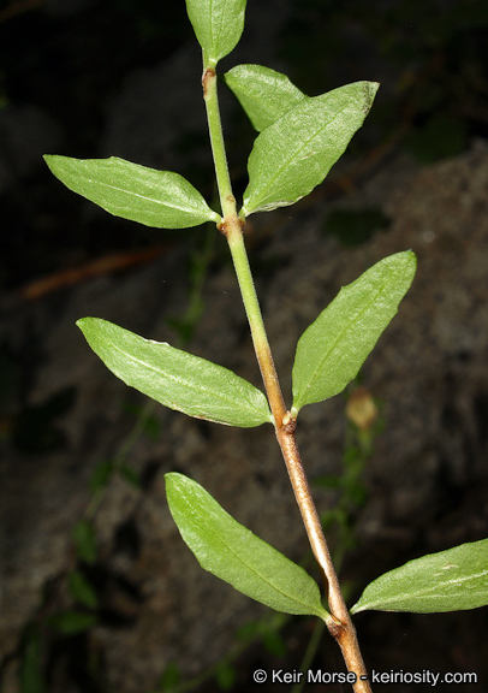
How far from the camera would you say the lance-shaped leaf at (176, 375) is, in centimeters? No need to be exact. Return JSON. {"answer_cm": 15}
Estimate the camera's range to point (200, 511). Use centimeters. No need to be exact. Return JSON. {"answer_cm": 14}
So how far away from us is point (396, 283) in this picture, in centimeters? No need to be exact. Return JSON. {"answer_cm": 14}
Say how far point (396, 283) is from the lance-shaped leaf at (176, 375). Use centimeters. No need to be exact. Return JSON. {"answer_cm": 3}
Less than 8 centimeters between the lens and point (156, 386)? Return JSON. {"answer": false}
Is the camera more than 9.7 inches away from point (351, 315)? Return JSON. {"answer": false}
